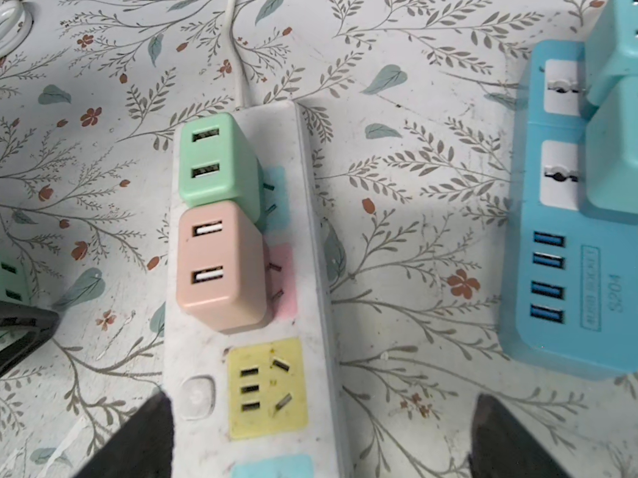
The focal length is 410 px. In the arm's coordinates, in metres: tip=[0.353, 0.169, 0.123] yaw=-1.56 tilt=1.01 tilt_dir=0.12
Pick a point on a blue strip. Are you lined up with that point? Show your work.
Blue strip: at (577, 282)
Going straight down, the gripper lands at: (358, 428)
Gap right in the image ~ 0.098 m
Gap up in the image ~ 0.049 m
Image right, in the arm's axes = (cos(yaw), sin(yaw)) = (cos(-1.56), sin(-1.56)) = (0.011, -1.000)
Image up, in the arm's axes = (-sin(yaw), cos(yaw)) = (1.000, 0.011)
Move = gap right * image right + gap up * image up = 0.098 * (0.011, -1.000) + 0.049 * (1.000, 0.011) = (0.050, -0.097) m
Goal = tip + move = (0.353, 0.169) + (0.050, -0.097) = (0.403, 0.072) m
Length of the move = sqrt(0.050**2 + (-0.097)**2) = 0.109 m
Lined up (within 0.02 m)? 0.109 >= 0.02, so no
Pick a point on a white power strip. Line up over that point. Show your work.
White power strip: at (324, 397)
Going straight down, the gripper lands at: (358, 428)
Gap right in the image ~ -0.012 m
Gap up in the image ~ 0.010 m
Image right, in the arm's axes = (cos(yaw), sin(yaw)) = (cos(-1.56), sin(-1.56)) = (0.011, -1.000)
Image up, in the arm's axes = (-sin(yaw), cos(yaw)) = (1.000, 0.011)
Move = gap right * image right + gap up * image up = -0.012 * (0.011, -1.000) + 0.010 * (1.000, 0.011) = (0.010, 0.012) m
Goal = tip + move = (0.353, 0.169) + (0.010, 0.012) = (0.363, 0.181) m
Length of the move = sqrt(0.010**2 + 0.012**2) = 0.016 m
Lined up already (within 0.02 m)? 0.016 < 0.02, so yes
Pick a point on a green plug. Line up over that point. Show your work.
Green plug: at (212, 159)
Going straight down, the gripper lands at: (358, 428)
Gap right in the image ~ -0.052 m
Gap up in the image ~ 0.093 m
Image right, in the arm's axes = (cos(yaw), sin(yaw)) = (cos(-1.56), sin(-1.56)) = (0.011, -1.000)
Image up, in the arm's axes = (-sin(yaw), cos(yaw)) = (1.000, 0.011)
Move = gap right * image right + gap up * image up = -0.052 * (0.011, -1.000) + 0.093 * (1.000, 0.011) = (0.092, 0.053) m
Goal = tip + move = (0.353, 0.169) + (0.092, 0.053) = (0.445, 0.222) m
Length of the move = sqrt(0.092**2 + 0.053**2) = 0.106 m
Lined up already (within 0.02 m)? 0.106 >= 0.02, so no
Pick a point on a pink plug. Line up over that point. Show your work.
Pink plug: at (221, 263)
Going straight down, the gripper lands at: (358, 428)
Gap right in the image ~ -0.043 m
Gap up in the image ~ 0.049 m
Image right, in the arm's axes = (cos(yaw), sin(yaw)) = (cos(-1.56), sin(-1.56)) = (0.011, -1.000)
Image up, in the arm's axes = (-sin(yaw), cos(yaw)) = (1.000, 0.011)
Move = gap right * image right + gap up * image up = -0.043 * (0.011, -1.000) + 0.049 * (1.000, 0.011) = (0.049, 0.044) m
Goal = tip + move = (0.353, 0.169) + (0.049, 0.044) = (0.402, 0.213) m
Length of the move = sqrt(0.049**2 + 0.044**2) = 0.066 m
Lined up already (within 0.02 m)? 0.066 >= 0.02, so no
